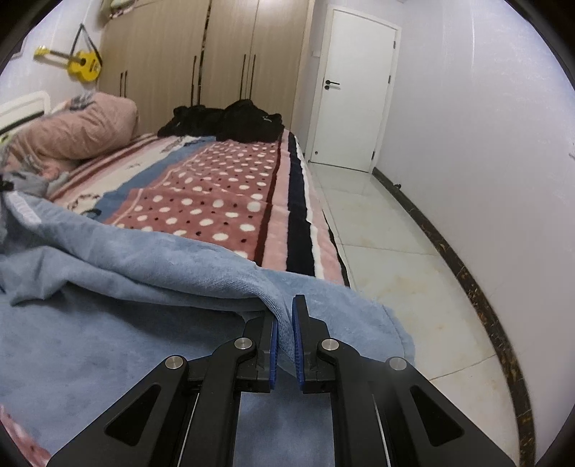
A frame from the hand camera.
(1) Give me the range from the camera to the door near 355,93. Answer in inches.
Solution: 78 in
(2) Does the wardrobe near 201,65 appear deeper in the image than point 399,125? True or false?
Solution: false
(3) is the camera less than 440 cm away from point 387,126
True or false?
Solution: true
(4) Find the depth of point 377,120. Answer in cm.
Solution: 215 cm
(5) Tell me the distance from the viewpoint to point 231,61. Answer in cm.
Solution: 133 cm
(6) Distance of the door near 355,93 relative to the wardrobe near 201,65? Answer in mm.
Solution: 1654 mm
